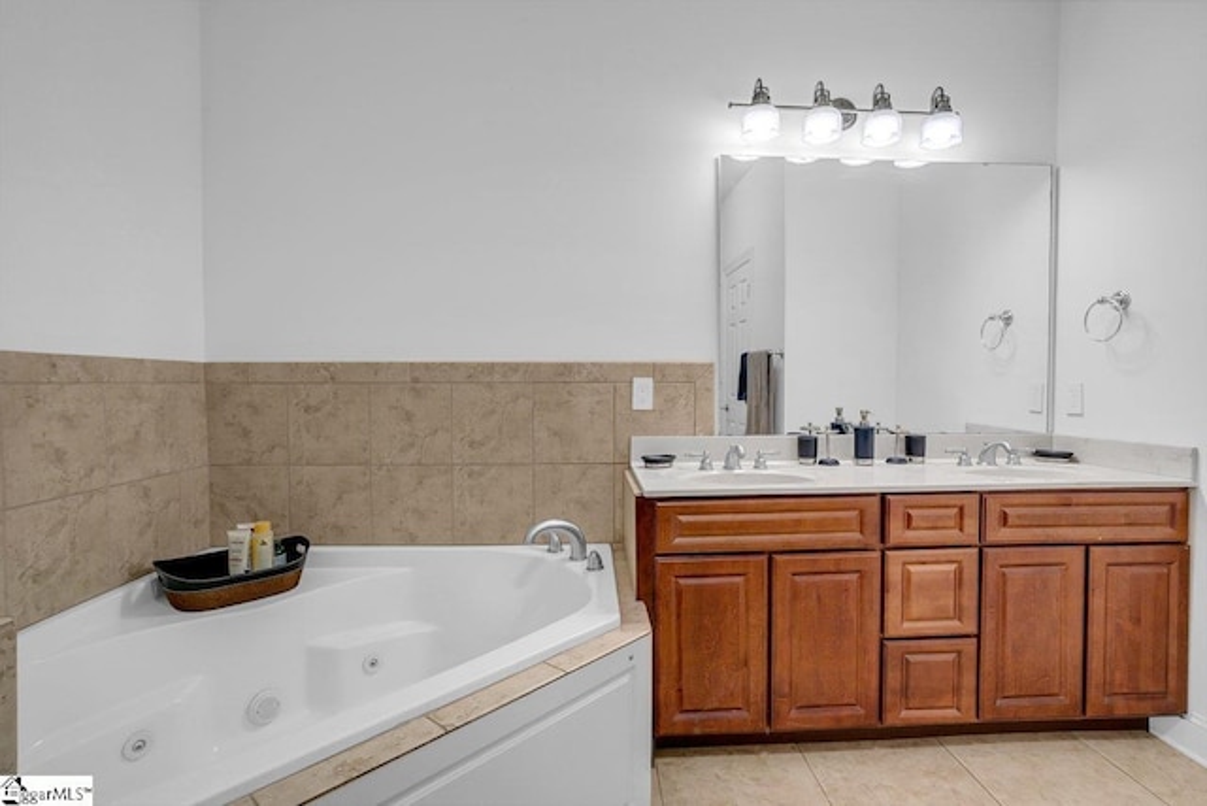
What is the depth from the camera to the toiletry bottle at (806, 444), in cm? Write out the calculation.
Edges: (807, 425), (807, 463)
True span across the line of sight ≈ 14.1 cm
Span in the image = 463 − 425 = 38 px
Focal length ≈ 650 px
Distance = focal length × true span ÷ span in the image = 650 × 14.1 ÷ 38 = 241.2 cm
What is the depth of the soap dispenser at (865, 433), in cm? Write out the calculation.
Edges: (864, 409), (864, 464)
True span across the line of sight ≈ 20.4 cm
Span in the image = 464 − 409 = 55 px
Distance = focal length × true span ÷ span in the image = 650 × 20.4 ÷ 55 = 241.1 cm
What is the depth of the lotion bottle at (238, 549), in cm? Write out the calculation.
Edges: (240, 523), (236, 575)
True span across the line of sight ≈ 15.9 cm
Span in the image = √((240 − 236)² + (575 − 523)²) = 52 px
Distance = focal length × true span ÷ span in the image = 650 × 15.9 ÷ 52 = 198.8 cm
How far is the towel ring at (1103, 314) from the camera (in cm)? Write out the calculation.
Edges: (1107, 294), (1107, 342)
True span across the line of sight ≈ 16.8 cm
Span in the image = 342 − 294 = 48 px
Distance = focal length × true span ÷ span in the image = 650 × 16.8 ÷ 48 = 227.5 cm
